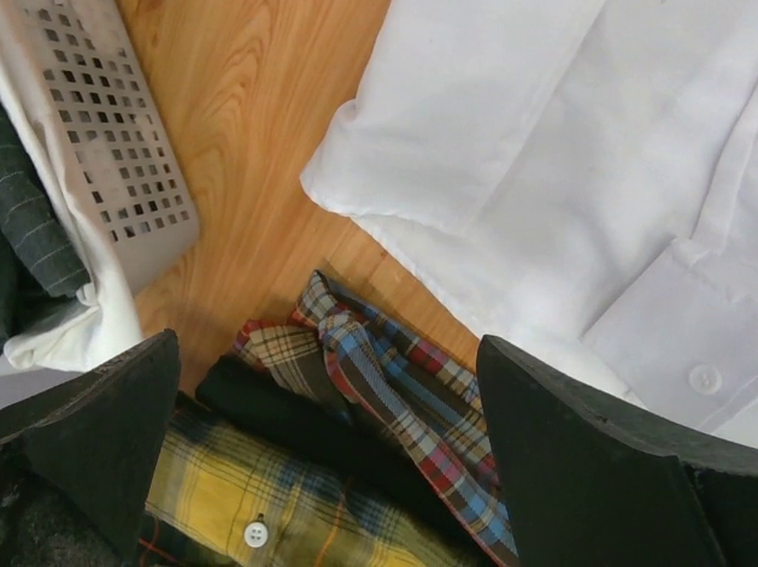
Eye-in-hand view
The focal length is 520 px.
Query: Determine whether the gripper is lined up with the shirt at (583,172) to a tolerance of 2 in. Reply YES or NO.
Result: NO
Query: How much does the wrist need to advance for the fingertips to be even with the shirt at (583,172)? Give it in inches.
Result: 3.8
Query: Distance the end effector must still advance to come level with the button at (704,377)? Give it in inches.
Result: 0.6
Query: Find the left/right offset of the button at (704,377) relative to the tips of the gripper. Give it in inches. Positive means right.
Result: 5.5
